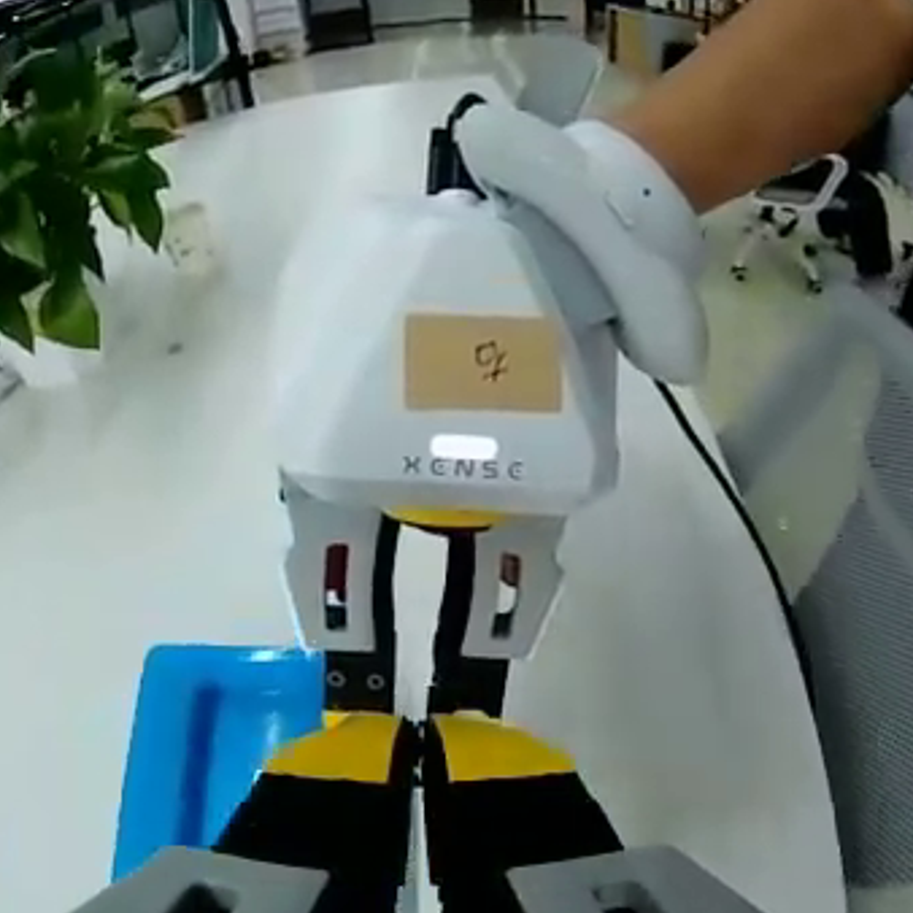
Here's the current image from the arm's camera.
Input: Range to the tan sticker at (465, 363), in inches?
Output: Roughly 3.5 in.
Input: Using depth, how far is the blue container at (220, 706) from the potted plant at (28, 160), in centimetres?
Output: Roughly 43.7 cm.
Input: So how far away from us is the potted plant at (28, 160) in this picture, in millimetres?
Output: Roughly 337 mm.
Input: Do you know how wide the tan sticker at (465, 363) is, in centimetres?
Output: Roughly 1.5 cm.
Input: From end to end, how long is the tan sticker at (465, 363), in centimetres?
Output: Roughly 2.5 cm.
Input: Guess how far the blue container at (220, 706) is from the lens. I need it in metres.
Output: Roughly 0.301 m.
